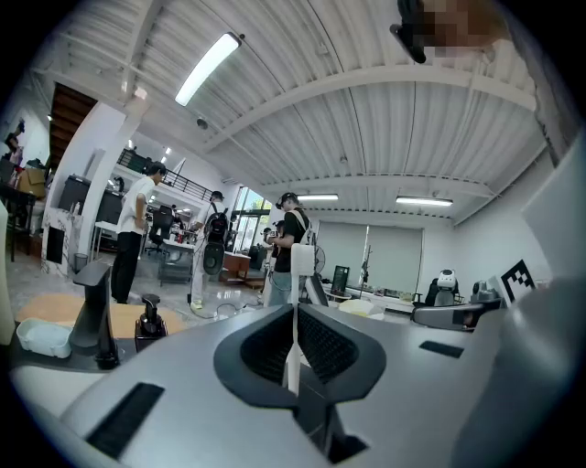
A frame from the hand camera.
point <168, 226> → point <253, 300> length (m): 2.43
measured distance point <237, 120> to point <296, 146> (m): 1.06
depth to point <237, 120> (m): 1.67
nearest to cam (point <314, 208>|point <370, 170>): point <370, 170>
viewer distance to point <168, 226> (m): 2.38
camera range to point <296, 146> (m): 2.20
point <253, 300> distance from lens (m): 2.57
